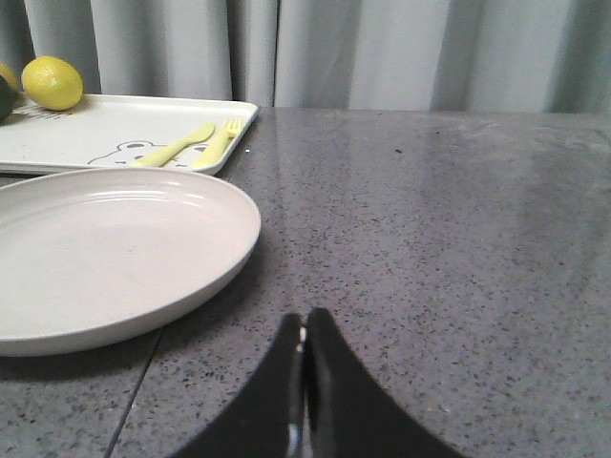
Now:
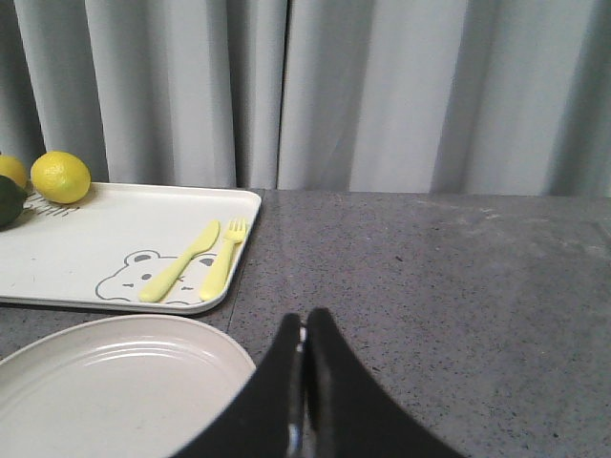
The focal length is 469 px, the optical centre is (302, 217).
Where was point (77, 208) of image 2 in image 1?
[69, 114]
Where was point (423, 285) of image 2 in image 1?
[423, 167]
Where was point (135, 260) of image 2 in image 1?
[127, 146]
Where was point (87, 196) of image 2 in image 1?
[79, 105]
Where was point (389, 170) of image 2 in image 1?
[388, 88]
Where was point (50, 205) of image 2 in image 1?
[41, 112]
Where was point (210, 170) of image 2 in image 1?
[205, 87]
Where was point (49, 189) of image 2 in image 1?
[40, 90]
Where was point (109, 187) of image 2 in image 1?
[102, 98]
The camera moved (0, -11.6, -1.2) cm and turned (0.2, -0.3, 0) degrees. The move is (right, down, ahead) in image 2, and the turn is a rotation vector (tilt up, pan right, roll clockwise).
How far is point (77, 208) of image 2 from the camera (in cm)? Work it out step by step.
Same point in image 1: (69, 114)
Lens distortion: small
Without the rotation = (69, 114) rotated by (-0.2, 0.3, 0) degrees = (72, 116)
Parallax in y = 116 - 208 = -92 px
Pixels from centre = 116 - 217 = -101 px
Depth = (focal length * move down - pixels from centre * move ahead) / parallax = (469 * (-11.6) - (-101) * (-1.2)) / (-92) = (-5440.4 - 121.2) / (-92) = -5561.6 / (-92) = 60.5 cm
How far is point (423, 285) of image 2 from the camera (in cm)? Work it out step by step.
Same point in image 1: (423, 167)
Lens distortion: small
Without the rotation = (423, 167) rotated by (-0.2, 0.3, 0) degrees = (426, 169)
Parallax in y = 169 - 285 = -116 px
Pixels from centre = 169 - 217 = -48 px
Depth = (focal length * move down - pixels from centre * move ahead) / parallax = (469 * (-11.6) - (-48) * (-1.2)) / (-116) = (-5440.4 - 57.6) / (-116) = -5498 / (-116) = 47.4 cm
